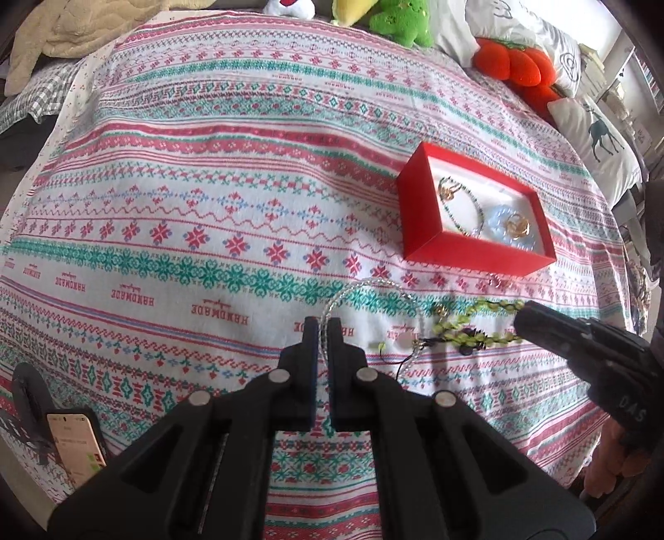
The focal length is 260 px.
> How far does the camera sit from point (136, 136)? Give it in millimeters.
184 mm.
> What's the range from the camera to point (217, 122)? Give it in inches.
8.5 in.
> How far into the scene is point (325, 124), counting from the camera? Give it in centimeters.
22.8 cm.
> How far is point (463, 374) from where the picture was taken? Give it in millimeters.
180 mm.
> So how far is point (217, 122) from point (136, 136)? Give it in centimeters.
8.9 cm.
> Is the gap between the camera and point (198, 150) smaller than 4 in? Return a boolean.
False
